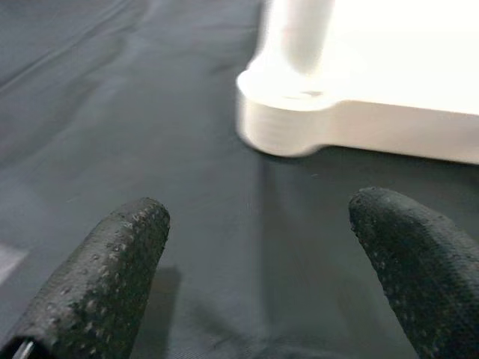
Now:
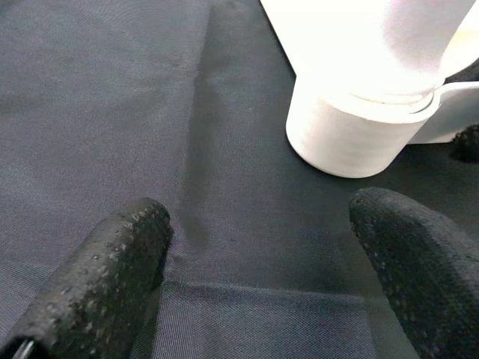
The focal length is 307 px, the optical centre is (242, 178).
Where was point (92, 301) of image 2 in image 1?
on the gripper
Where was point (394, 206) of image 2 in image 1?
on the gripper
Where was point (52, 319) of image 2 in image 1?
on the gripper
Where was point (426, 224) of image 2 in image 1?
on the gripper
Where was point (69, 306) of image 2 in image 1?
on the gripper
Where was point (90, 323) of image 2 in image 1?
on the gripper
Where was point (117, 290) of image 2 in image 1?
on the gripper
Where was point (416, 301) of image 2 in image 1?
on the gripper
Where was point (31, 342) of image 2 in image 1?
on the gripper
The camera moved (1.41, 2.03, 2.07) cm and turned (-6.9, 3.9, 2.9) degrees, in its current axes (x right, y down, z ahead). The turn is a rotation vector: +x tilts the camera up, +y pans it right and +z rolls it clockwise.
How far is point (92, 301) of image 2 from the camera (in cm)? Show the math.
Same point in image 1: it moves with the camera, so can't triangulate
Depth ≈ 5.9 cm
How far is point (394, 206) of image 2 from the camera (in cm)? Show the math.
Same point in image 1: it moves with the camera, so can't triangulate
Depth ≈ 8.2 cm
